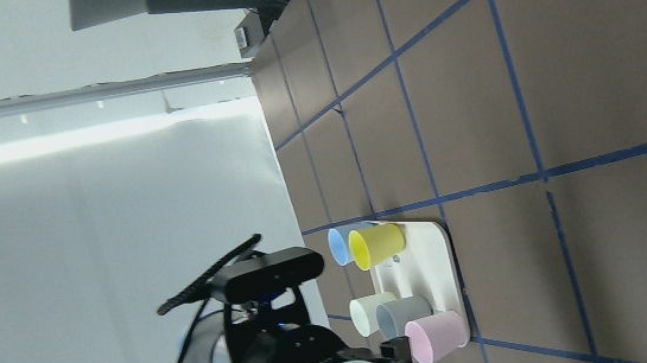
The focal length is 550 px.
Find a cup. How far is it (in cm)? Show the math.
Position in the image: (373, 244)
Edge pixels: (352, 252), (403, 239)
Size in the image = sqrt((403 - 352)^2 + (252 - 239)^2) = 53 px
Real size ≈ 10.0 cm
Distance = focal length * real size / size in the image = 550 * 10.0 / 53 = 103.8 cm
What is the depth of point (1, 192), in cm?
226.2
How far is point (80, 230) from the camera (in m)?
2.369
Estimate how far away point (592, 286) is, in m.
0.652
